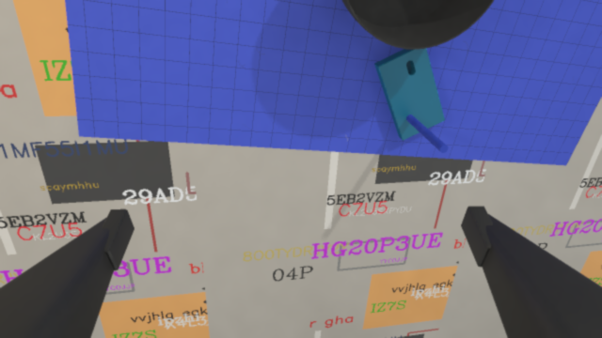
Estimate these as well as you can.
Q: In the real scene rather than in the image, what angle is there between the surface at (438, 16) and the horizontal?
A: 80 degrees.
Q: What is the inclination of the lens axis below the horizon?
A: 59 degrees.
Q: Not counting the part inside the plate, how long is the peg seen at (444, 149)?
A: 52mm.
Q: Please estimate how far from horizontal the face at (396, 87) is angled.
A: 0 degrees.
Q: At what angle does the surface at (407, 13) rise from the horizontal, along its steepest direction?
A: 0 degrees.
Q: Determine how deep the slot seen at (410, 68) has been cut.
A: 7mm.
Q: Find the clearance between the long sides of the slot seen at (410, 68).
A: 5mm.
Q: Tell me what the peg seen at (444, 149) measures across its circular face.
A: 5mm.
